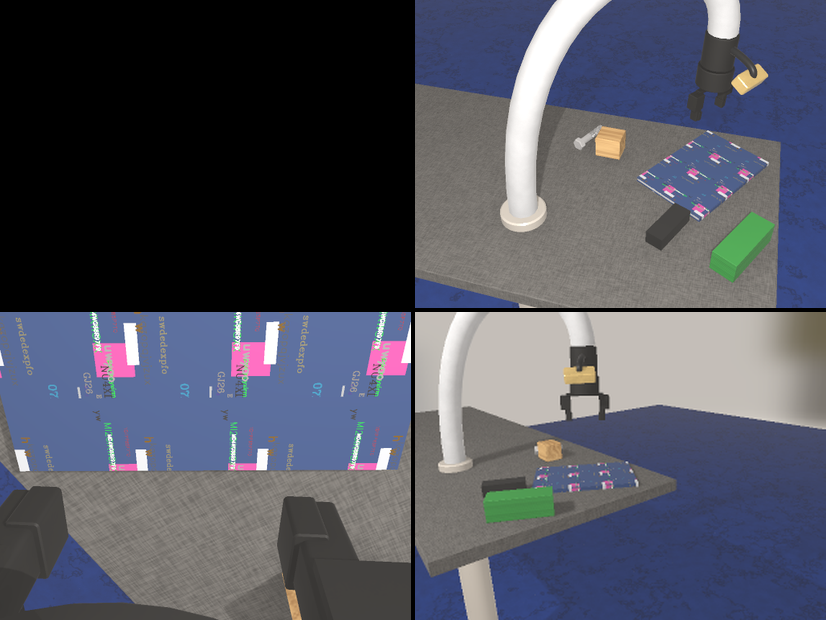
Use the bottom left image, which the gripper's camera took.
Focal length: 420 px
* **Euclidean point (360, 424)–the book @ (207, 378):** 10.0 cm.
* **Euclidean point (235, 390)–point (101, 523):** 14.3 cm.
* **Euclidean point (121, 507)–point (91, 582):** 126.7 cm.
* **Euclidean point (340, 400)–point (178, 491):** 12.4 cm.
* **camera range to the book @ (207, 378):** 24.6 cm.
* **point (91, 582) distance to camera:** 146.4 cm.
